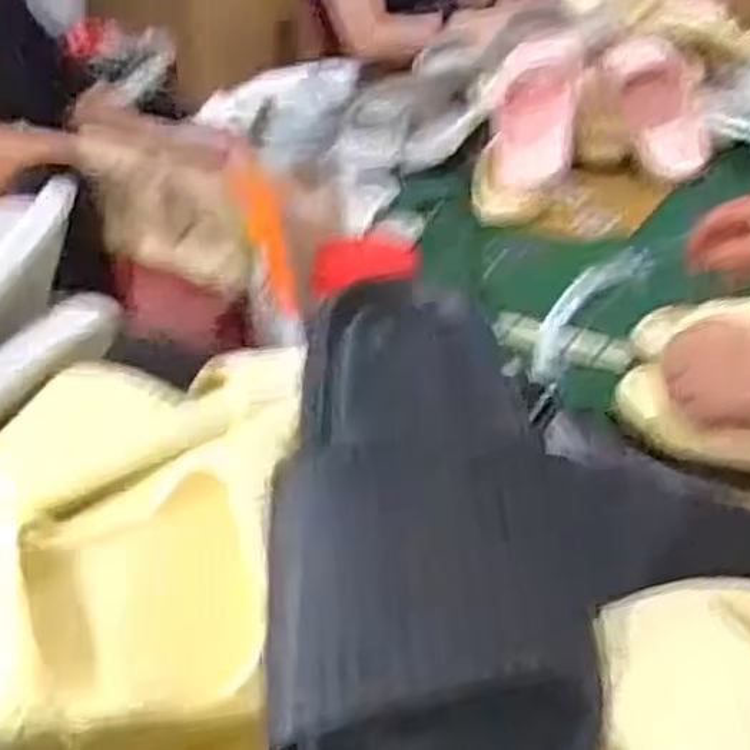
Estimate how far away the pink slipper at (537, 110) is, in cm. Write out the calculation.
Edge pixels: (547, 35), (525, 190)
Actual size across the line of sight ≈ 20.7 cm
Apparent size = sqrt((547 - 525)^2 + (190 - 35)^2) = 157 px
Focal length ≈ 970 px
Depth = focal length * actual size / apparent size = 970 * 20.7 / 157 = 127.9 cm
